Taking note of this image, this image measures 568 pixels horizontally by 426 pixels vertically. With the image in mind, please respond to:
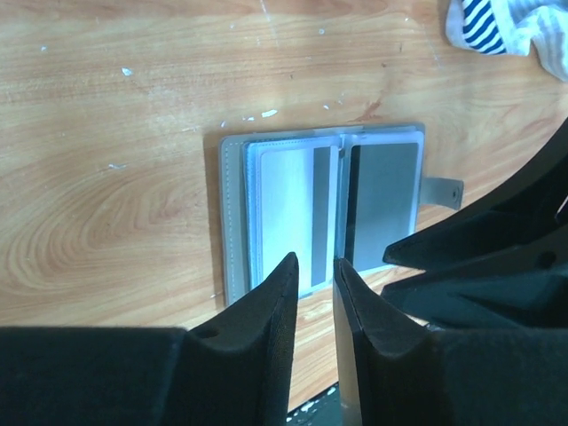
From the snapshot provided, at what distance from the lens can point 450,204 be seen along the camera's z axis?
0.881 ft

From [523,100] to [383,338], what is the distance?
0.364 metres

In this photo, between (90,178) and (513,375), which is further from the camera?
(90,178)

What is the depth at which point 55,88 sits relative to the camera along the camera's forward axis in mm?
155

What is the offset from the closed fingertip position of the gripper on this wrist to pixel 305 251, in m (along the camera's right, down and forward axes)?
(0.001, 0.003, 0.079)

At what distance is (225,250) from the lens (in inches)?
8.34

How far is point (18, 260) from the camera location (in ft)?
0.537

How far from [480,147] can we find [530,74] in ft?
0.303

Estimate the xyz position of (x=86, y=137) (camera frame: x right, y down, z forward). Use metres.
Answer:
(-0.081, -0.031, 0.165)

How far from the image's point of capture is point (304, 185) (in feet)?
0.704

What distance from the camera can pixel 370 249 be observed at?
0.257m

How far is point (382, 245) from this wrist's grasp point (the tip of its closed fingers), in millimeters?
126

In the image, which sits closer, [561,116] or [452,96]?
[452,96]

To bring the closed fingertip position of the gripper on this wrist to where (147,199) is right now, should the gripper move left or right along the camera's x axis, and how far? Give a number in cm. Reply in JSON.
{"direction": "left", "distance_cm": 7.6}

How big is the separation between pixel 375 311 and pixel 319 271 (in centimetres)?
14.9

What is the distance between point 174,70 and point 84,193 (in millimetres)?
66

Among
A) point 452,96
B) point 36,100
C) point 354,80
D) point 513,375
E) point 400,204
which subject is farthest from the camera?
point 452,96

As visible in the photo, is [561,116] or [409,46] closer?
[409,46]

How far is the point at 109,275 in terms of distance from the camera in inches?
7.27

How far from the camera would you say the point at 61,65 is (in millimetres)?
154

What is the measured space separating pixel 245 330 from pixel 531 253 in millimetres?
131

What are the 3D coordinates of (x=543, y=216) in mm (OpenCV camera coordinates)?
(128, 2, 177)

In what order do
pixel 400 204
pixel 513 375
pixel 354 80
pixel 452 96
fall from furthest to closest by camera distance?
1. pixel 452 96
2. pixel 400 204
3. pixel 354 80
4. pixel 513 375

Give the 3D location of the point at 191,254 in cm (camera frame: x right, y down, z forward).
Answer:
(-4.8, 2.2, 20.4)

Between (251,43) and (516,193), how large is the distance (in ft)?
0.490

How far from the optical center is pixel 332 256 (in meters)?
0.240

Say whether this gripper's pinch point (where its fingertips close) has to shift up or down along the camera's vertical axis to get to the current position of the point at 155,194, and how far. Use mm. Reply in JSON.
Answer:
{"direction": "up", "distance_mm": 29}
